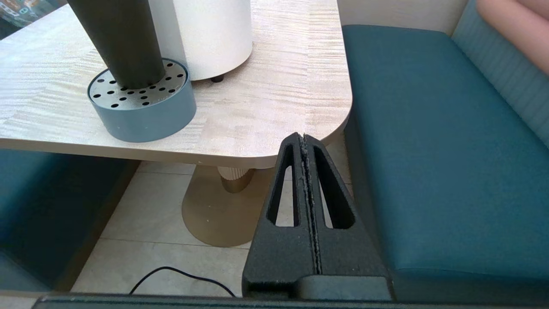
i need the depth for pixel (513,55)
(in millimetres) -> It's 894 mm away.
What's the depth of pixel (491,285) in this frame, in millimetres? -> Approximately 558 mm.
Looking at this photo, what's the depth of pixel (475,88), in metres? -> Close to 0.945 m.
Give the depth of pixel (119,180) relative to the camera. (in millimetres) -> The camera is 1099 mm from pixel (119,180).
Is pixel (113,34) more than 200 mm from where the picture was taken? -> yep
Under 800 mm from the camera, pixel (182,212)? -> nope
